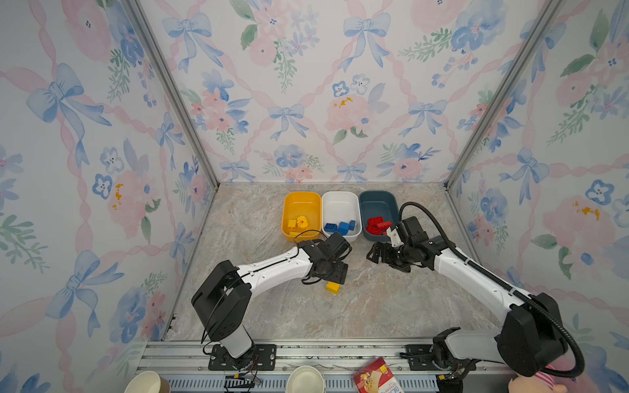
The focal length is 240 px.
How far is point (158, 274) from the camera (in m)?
0.827
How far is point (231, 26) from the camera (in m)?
0.757
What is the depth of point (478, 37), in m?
0.781
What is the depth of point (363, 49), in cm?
81.4
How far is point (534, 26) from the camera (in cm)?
74.6
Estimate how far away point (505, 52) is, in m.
0.812
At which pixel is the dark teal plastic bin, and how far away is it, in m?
(383, 204), 1.134 m
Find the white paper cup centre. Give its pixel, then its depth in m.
(308, 379), 0.727 m
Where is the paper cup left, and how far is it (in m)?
(146, 380), 0.647 m
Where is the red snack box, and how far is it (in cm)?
(376, 376), 69.5 cm
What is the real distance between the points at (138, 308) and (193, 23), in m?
0.885
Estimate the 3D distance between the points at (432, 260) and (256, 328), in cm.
59.5
